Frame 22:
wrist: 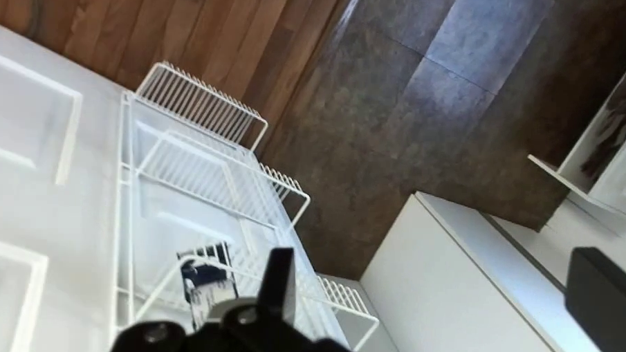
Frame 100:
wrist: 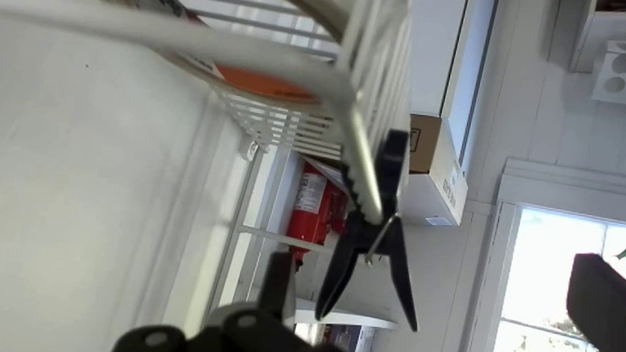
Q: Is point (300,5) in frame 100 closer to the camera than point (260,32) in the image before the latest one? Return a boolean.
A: true
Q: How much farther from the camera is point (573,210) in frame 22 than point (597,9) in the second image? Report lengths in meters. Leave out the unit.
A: 0.41
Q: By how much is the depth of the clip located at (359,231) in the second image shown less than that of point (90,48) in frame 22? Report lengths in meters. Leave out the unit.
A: 1.04
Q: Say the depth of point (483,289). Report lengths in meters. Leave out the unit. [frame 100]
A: 1.35
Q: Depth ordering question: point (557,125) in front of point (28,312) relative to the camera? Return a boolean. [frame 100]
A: false
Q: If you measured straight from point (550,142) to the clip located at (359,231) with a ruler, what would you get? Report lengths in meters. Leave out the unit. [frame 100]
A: 1.42
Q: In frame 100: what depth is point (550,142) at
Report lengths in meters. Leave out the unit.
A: 1.42
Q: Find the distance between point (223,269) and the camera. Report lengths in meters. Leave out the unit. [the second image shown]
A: 0.35
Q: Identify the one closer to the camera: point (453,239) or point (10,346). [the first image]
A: point (10,346)
